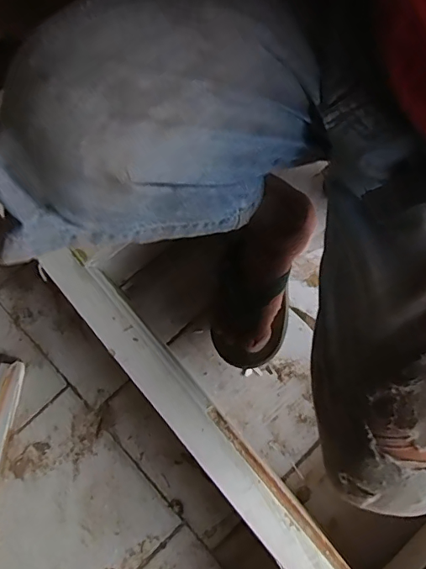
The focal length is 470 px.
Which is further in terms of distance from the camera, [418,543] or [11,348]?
[11,348]

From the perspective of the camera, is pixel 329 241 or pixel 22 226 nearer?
pixel 22 226

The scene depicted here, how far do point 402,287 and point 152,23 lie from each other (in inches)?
9.74

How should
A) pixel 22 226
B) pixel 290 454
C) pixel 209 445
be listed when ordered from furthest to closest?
pixel 290 454 → pixel 209 445 → pixel 22 226

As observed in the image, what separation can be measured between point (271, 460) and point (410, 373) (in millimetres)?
338

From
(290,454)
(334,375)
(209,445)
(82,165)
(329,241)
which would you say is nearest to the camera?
(82,165)

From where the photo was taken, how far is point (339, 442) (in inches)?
14.25

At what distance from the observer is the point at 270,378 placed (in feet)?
2.14

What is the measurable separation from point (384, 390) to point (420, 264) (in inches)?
3.97

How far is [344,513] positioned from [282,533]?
0.15 m

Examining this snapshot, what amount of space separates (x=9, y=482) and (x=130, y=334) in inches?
11.30

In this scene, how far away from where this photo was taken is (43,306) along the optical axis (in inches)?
28.34

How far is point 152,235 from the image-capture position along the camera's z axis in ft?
1.28

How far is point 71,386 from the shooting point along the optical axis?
686mm

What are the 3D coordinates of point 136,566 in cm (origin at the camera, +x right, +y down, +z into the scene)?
(-9.6, 36.1, 60.6)

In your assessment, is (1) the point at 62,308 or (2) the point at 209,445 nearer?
(2) the point at 209,445

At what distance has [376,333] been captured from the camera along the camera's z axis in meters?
0.36

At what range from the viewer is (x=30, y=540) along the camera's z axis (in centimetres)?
62.9

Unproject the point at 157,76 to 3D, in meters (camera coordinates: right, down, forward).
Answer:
(-0.030, -0.115, 0.268)

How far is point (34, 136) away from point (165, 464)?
0.49 metres

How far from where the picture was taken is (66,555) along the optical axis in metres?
0.62

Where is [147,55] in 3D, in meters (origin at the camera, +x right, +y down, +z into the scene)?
(-0.035, -0.126, 0.266)

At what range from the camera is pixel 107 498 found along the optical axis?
2.089ft
